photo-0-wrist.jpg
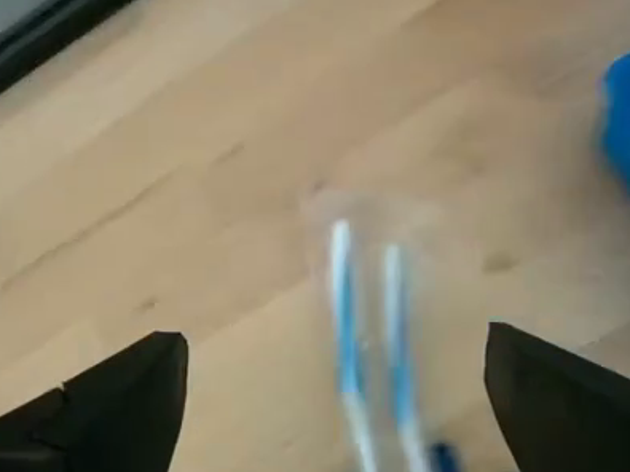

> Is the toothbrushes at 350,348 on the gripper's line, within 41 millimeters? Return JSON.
{"value": false}
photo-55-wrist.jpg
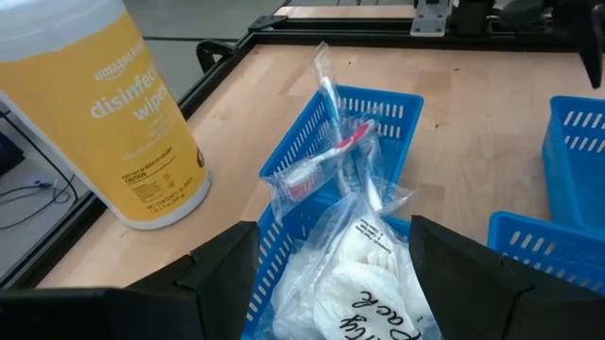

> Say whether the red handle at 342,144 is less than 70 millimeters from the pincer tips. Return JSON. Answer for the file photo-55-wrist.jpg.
{"value": false}
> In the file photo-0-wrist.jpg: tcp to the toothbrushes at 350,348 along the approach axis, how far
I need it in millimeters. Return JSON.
{"value_mm": 130}
